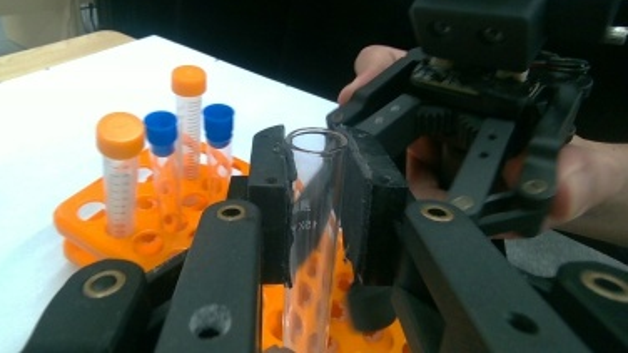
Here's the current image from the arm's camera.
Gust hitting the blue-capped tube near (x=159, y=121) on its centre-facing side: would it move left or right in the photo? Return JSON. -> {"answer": "left"}
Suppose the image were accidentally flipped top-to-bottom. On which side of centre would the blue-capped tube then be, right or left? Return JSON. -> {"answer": "left"}
